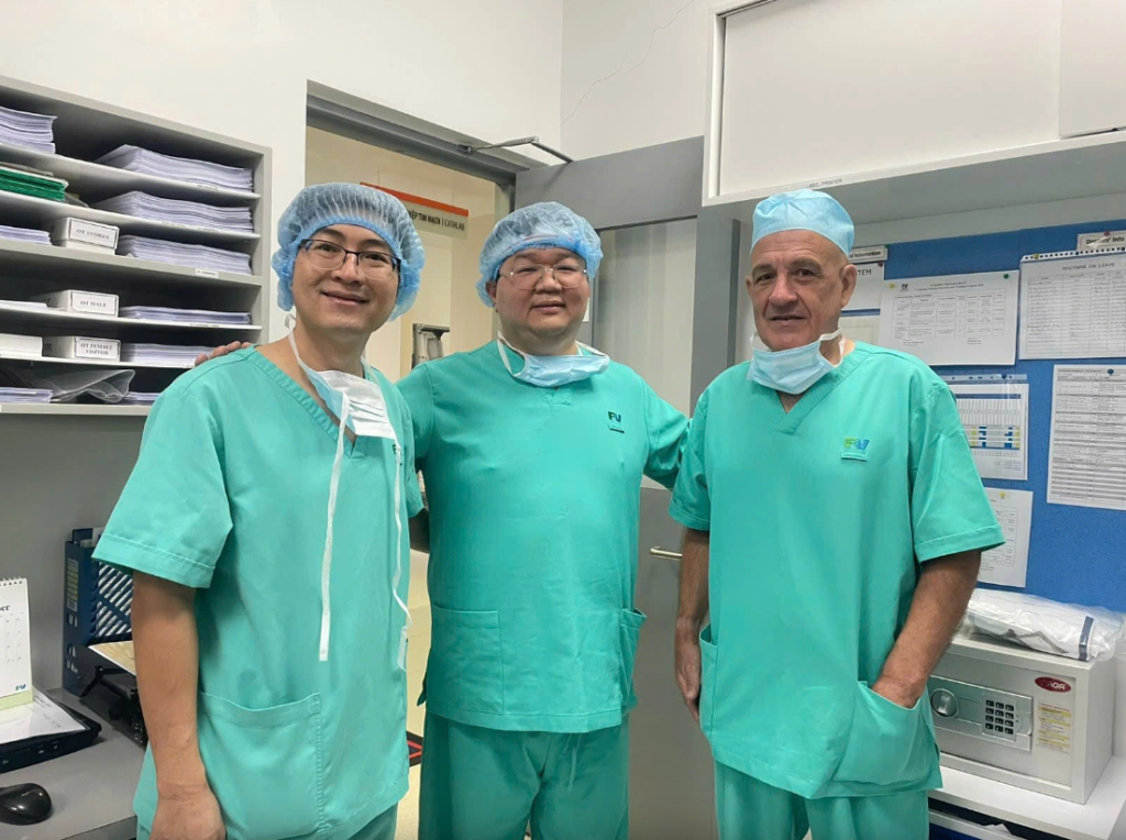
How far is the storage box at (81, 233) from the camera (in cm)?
136.7
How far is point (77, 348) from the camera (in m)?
1.385
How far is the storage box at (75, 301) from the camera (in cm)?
137.5
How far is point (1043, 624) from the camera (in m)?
1.439
